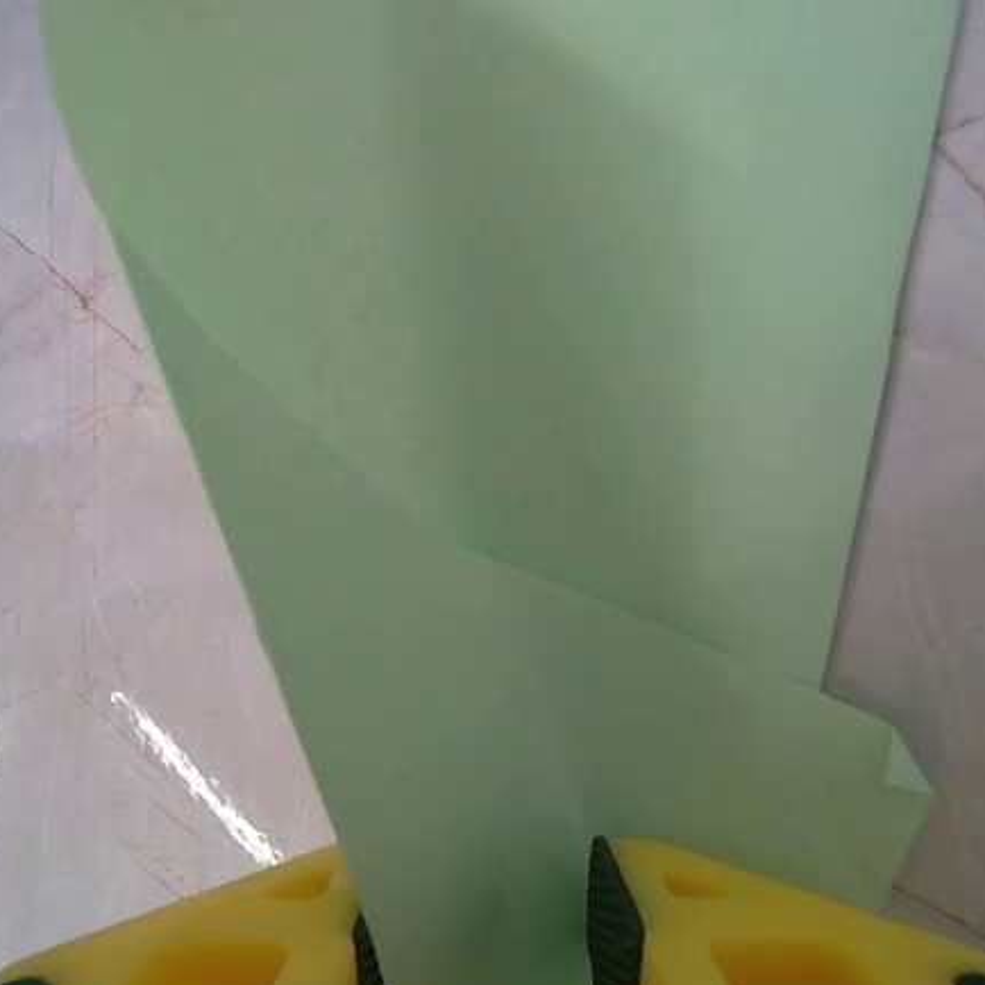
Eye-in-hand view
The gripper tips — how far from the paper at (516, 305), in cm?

About 6.1 cm

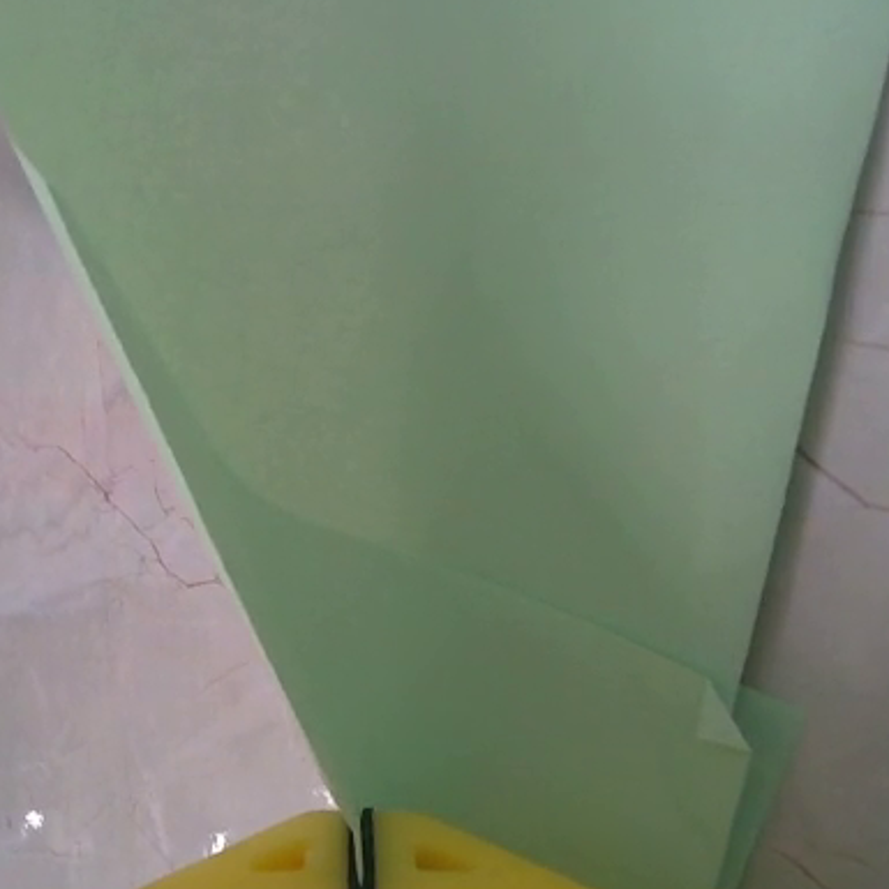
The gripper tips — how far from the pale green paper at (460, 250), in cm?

About 6.7 cm

